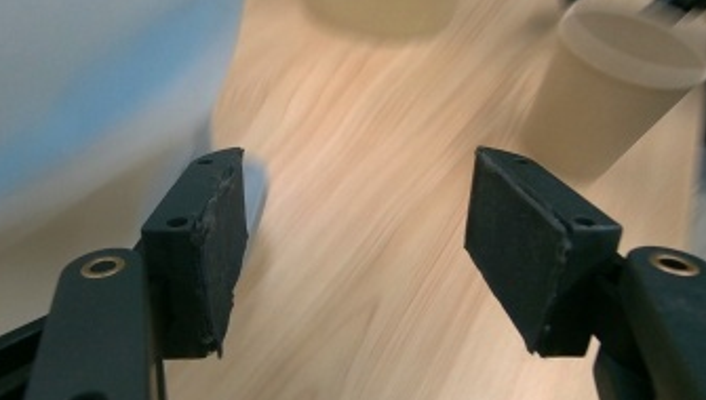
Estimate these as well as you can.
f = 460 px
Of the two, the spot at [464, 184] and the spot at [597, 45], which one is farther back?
That would be the spot at [464, 184].

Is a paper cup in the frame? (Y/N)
Y

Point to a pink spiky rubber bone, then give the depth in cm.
There isn't a pink spiky rubber bone in this view.

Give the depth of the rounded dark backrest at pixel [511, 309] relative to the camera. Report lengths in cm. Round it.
I can't spot any rounded dark backrest.

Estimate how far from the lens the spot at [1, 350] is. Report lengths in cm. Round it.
6 centimeters or so.

